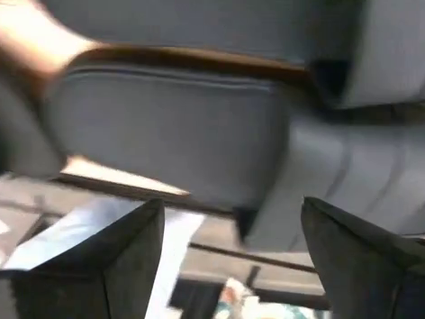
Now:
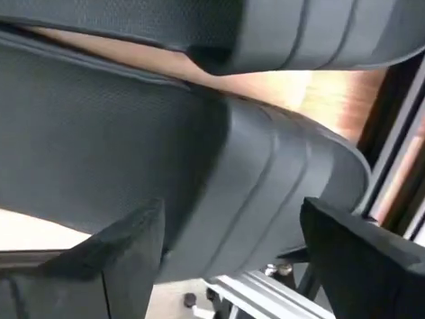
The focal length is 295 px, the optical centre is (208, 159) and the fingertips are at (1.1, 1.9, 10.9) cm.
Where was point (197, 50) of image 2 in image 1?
[315, 66]
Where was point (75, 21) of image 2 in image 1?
[207, 42]
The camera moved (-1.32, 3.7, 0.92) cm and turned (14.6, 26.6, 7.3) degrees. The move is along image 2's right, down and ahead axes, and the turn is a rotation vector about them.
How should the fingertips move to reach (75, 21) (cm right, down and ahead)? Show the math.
Match in image 1: (207, 42)
Lens distortion: small
Corrected for the turn = (207, 42) rotated by (-14.6, -26.6, -7.3) degrees = (52, 125)
Shift in y = 125 - 21 = 104 px
Pixels from centre = 125 - 159 = -34 px
Depth = (focal length * move down - pixels from centre * move ahead) / shift = (295 * 3.7 - (-34) * 0.92) / 104 = (1091.5 - (-31.28)) / 104 = 1122.78 / 104 = 10.8 cm
Right of the camera = (x - centre x) * depth / focal length = (75 - 208) * 10.8 / 295 = -4.9 cm
Down from the camera = (y - centre y) * depth / focal length = (21 - 159) * 10.8 / 295 = -5.1 cm
Offset = (right, down, depth) - fingertips = (-4.9, -5.1, 10.8) - (1.1, 1.9, 10.9) = (-6.0, -7.0, -0.1) cm
Between the fingers? no
